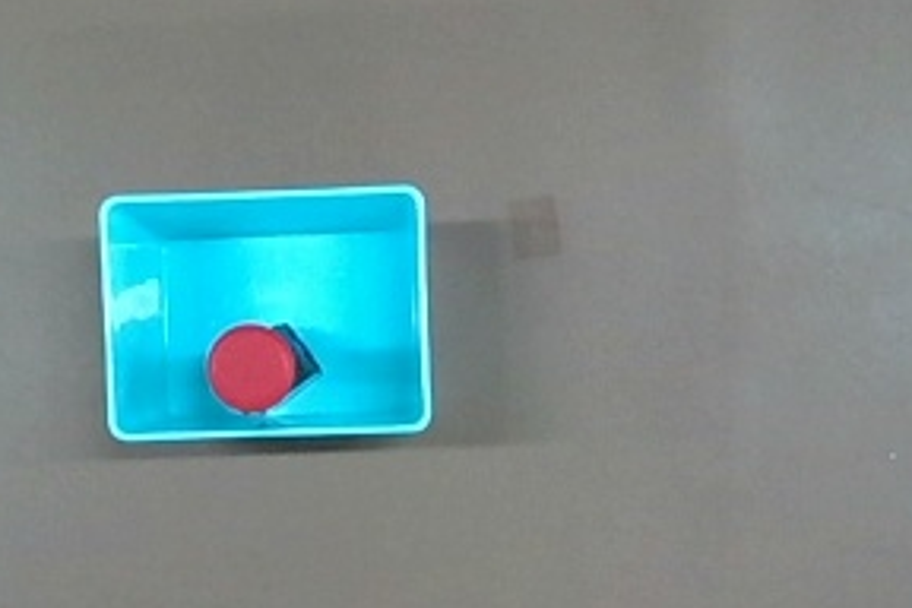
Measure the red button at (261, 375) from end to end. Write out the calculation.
Real span ≈ 3.8 cm
Edges: (221, 335), (284, 398)
Span in the image = √((284 − 221)² + (398 − 335)²) = 89 px
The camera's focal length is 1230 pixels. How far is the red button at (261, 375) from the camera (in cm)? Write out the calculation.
Distance from the camera = focal length × real span / span in the image = 1230 × 3.8 / 89 = 52.5 cm
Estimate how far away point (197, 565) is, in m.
0.62
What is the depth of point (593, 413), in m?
0.61
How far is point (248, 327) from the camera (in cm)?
53.4
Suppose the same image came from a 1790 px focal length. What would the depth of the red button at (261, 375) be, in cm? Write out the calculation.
Distance from the camera = focal length × real span / span in the image = 1790 × 3.8 / 89 = 76.4 cm
